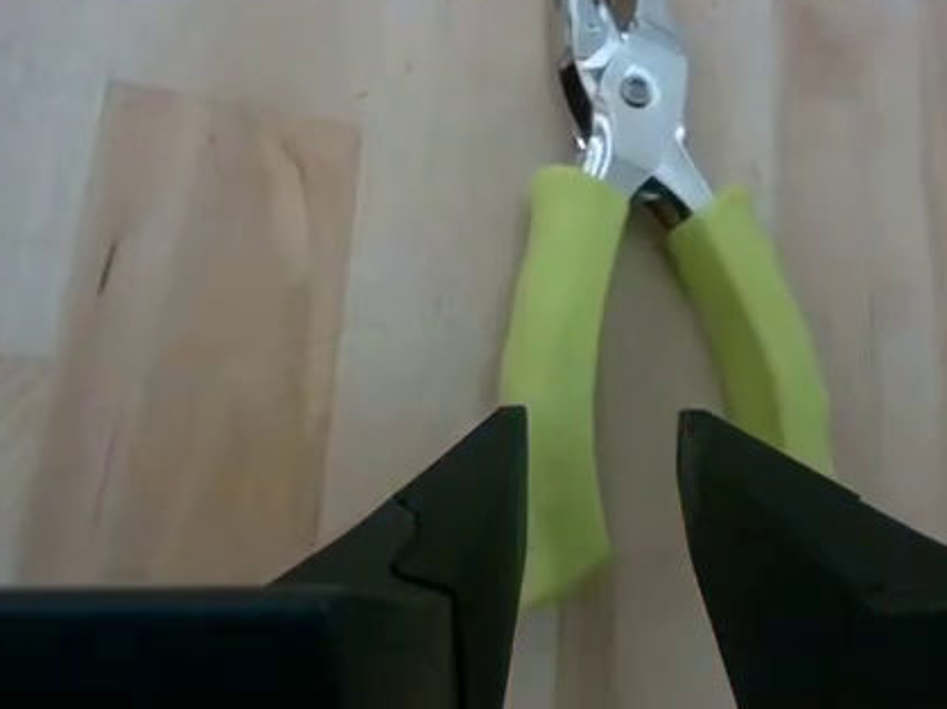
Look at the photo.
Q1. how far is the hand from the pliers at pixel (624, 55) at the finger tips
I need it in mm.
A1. About 80 millimeters straight-line.

